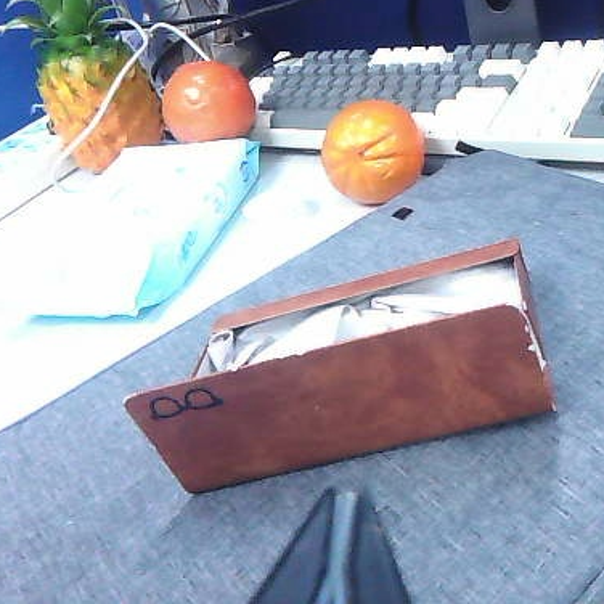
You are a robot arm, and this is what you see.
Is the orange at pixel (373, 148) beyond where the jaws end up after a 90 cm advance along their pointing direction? no
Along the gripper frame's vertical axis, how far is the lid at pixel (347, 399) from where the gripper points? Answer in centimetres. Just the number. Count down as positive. 12.6
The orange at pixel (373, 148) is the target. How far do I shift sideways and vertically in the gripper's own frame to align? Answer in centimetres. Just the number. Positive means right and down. (-2.7, 14.8)
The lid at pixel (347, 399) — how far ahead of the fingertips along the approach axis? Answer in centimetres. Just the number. 14.1
